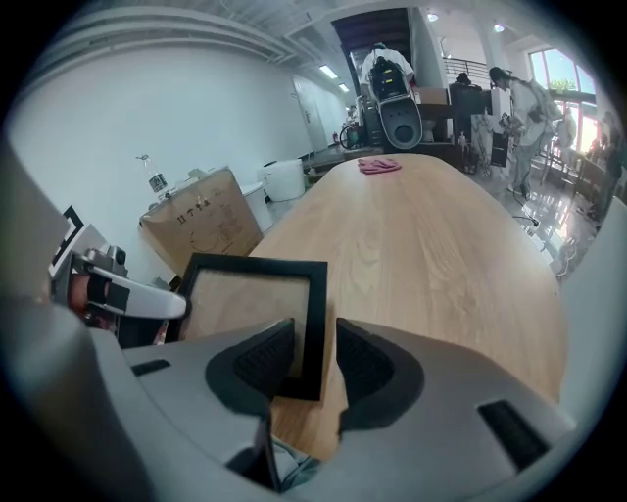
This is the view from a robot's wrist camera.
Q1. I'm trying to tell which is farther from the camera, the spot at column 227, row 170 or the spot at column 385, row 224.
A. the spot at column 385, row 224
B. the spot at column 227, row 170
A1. B

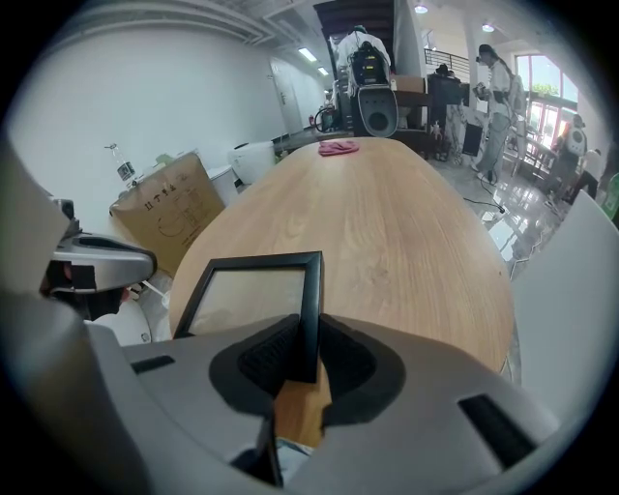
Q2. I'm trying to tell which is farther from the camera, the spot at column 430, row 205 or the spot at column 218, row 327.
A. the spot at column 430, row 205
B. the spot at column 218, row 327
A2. A

